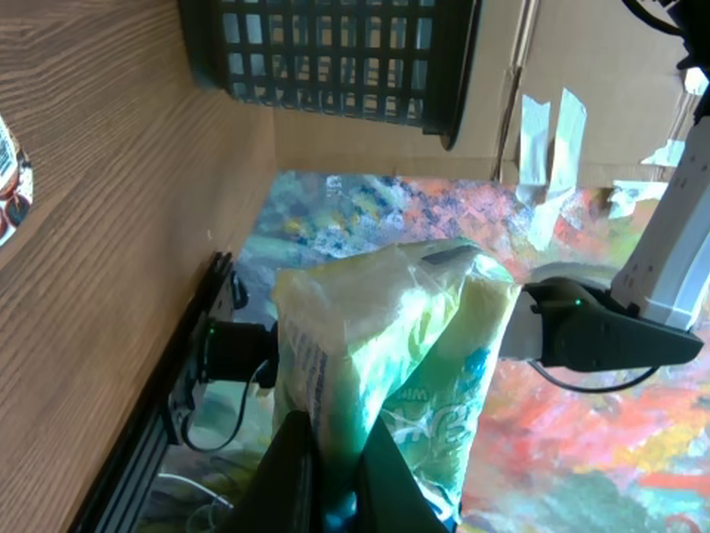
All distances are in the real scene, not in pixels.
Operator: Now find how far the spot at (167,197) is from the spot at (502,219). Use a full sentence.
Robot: The straight-line distance between the spot at (502,219) and the spot at (167,197) is 772 millimetres.
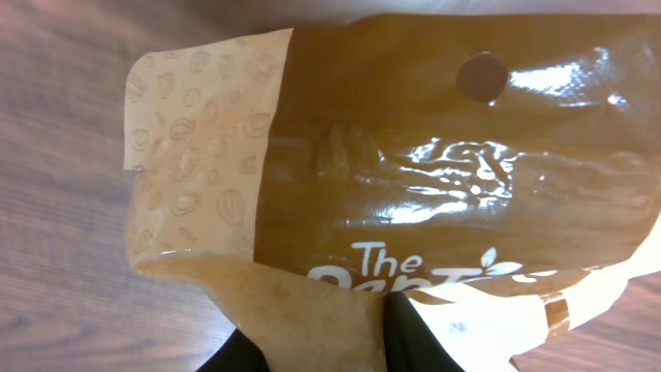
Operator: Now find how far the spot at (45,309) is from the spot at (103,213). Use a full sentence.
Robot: The straight-line distance between the spot at (103,213) and the spot at (45,309) is 71 millimetres.
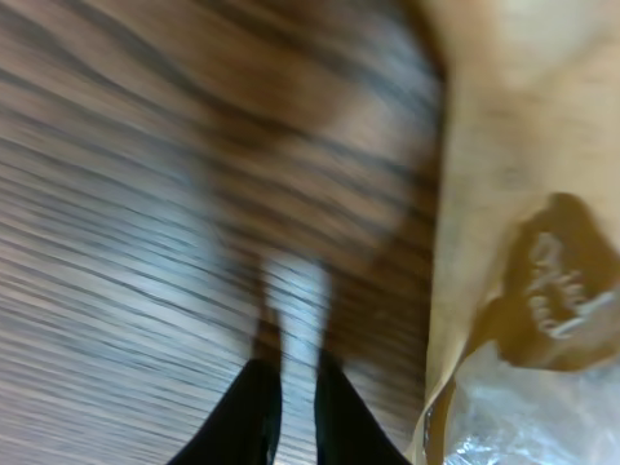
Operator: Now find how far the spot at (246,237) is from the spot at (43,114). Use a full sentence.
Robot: The straight-line distance between the spot at (43,114) and the spot at (246,237) is 40 millimetres.
